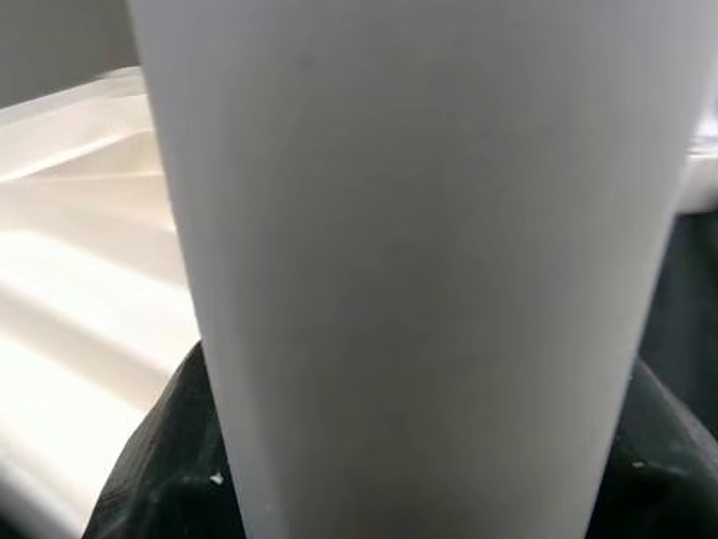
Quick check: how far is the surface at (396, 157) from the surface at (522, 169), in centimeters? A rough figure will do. 1 cm
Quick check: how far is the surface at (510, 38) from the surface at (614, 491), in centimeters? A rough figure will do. 4 cm
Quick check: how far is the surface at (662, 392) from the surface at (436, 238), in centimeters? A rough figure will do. 3 cm
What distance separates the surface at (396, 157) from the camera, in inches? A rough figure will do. 2 in
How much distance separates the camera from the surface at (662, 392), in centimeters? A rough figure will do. 6 cm
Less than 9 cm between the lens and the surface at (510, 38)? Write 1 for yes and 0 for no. 1
